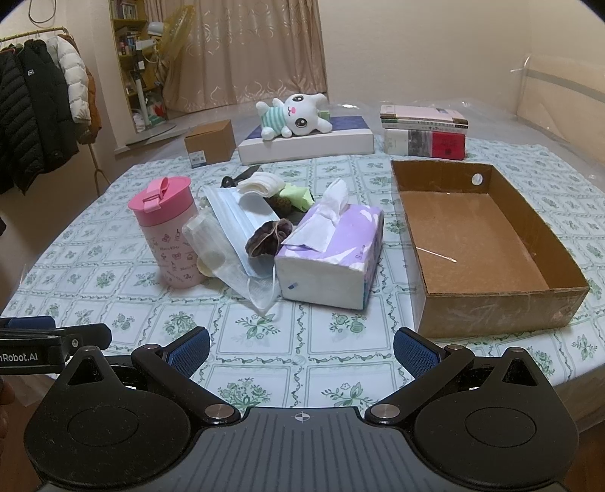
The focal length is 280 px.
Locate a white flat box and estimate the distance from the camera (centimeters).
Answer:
(306,146), 68.2 centimeters

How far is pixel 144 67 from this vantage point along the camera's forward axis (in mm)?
1352

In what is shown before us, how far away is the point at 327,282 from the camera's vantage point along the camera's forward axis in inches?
11.42

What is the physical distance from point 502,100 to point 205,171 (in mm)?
1736

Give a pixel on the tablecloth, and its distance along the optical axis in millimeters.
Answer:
(114, 242), 502 millimeters

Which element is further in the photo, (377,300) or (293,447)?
(377,300)

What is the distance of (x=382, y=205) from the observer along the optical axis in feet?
1.576

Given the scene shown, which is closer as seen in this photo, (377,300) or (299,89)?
(377,300)

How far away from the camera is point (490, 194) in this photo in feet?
1.497

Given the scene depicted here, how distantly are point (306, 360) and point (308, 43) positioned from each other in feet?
7.206

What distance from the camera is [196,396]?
0.204ft

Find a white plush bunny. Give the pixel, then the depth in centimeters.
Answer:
(295, 115), 65.1 centimeters

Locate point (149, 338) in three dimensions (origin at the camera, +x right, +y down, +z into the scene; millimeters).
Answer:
(-190, 96, 309)

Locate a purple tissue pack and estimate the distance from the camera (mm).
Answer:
[332, 261], 274 mm

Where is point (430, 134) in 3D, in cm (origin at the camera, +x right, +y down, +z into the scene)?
(33.1, -32.4, 62.1)

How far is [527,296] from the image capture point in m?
0.206

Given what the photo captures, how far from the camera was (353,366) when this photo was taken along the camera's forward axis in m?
0.257

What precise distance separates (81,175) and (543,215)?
6.842 feet

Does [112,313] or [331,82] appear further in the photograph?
[331,82]

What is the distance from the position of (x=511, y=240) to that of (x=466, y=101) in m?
1.385

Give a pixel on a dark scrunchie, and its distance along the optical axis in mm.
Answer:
(269, 237), 318 mm

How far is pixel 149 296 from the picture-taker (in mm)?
371

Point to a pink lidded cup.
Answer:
[170,235]
